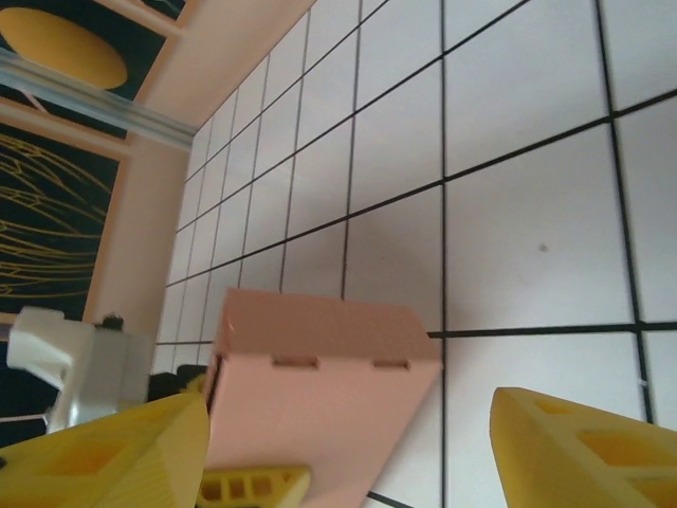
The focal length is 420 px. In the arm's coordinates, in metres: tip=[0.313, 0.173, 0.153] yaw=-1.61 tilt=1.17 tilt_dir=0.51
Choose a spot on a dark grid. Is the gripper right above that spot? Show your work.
Dark grid: pixel (638, 327)
Where the gripper would land: (610, 428)
Offset right in the image ≈ 0.022 m
Offset up in the image ≈ 0.038 m
Image right, in the arm's axes = (cos(yaw), sin(yaw)) = (cos(-1.61), sin(-1.61)) = (-0.039, -0.999)
Image up, in the arm's axes = (-sin(yaw), cos(yaw)) = (0.999, -0.039)
Move = offset right × image right + offset up × image up = 0.022 × (-0.039, -0.999) + 0.038 × (0.999, -0.039) = (0.037, -0.023) m
New position = tip + move = (0.313, 0.173) + (0.037, -0.023) = (0.350, 0.150) m
Length of the move = √(0.037² + (-0.023)²) = 0.044 m
Lined up (within 0.02 m)? 0.044 ≥ 0.02, so no
